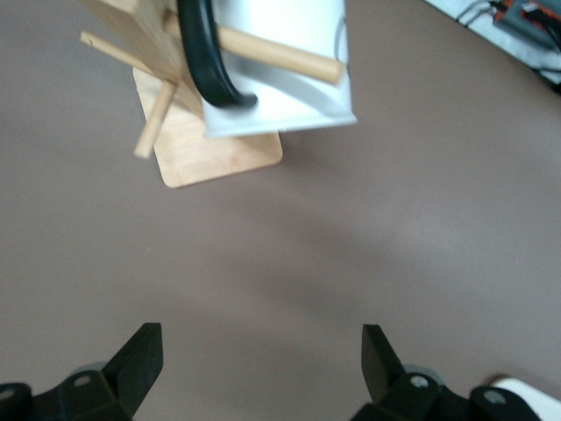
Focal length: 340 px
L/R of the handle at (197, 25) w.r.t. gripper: left
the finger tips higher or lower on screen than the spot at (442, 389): higher
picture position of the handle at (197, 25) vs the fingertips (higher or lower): higher
